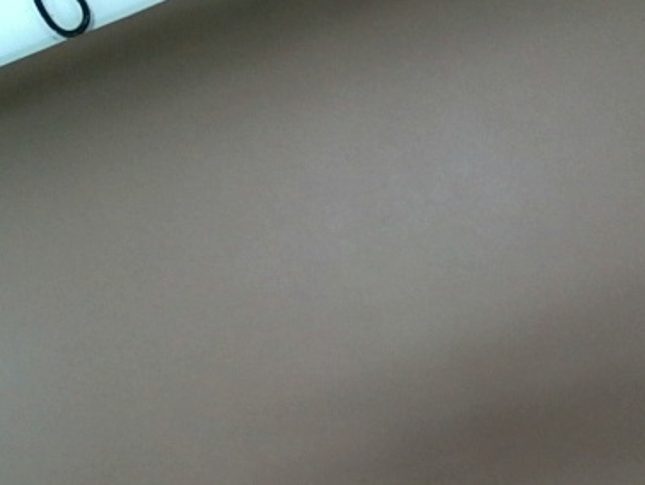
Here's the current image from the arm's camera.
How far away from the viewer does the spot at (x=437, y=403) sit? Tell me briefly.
Somewhere near 54.0cm.
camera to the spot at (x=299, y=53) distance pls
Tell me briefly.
Approximately 57.2cm.
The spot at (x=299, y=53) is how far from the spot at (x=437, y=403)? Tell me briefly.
Estimated: 31.5cm.
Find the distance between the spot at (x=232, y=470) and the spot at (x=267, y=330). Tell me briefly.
Estimated: 12.7cm.
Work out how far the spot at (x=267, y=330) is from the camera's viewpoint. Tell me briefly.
The camera is 57.4cm from the spot at (x=267, y=330).
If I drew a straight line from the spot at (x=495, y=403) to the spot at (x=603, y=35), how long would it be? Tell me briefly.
31.2cm or so.
